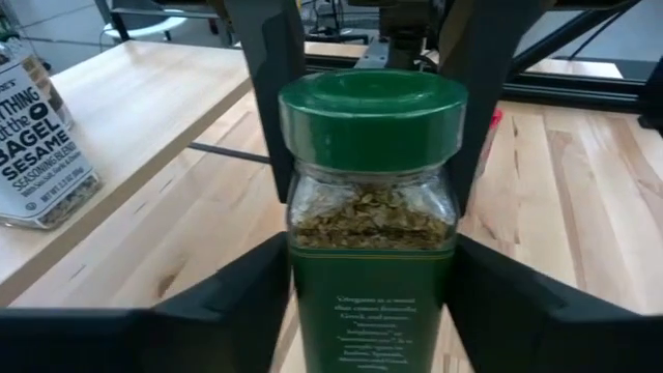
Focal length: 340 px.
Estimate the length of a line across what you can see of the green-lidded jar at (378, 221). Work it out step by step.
Physical size ≈ 4.0 cm
Edge pixels: (288, 221), (457, 221)
Size in pixels = 457 − 288 = 169 px
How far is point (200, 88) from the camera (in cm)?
28.7
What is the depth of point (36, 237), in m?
0.17
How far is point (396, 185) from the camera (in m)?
0.07
